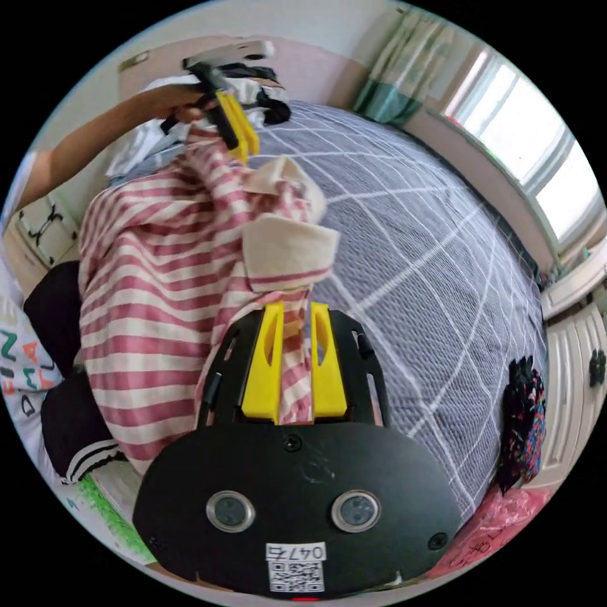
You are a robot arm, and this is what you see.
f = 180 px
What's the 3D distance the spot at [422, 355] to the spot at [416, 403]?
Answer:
6.3 centimeters
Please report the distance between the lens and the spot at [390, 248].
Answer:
26.1 centimeters
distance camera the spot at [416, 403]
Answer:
17.3 centimeters
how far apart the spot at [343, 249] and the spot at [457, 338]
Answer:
23.9 centimeters
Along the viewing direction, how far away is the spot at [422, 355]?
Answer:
19.9 centimeters
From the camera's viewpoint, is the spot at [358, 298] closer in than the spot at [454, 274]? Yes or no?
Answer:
Yes
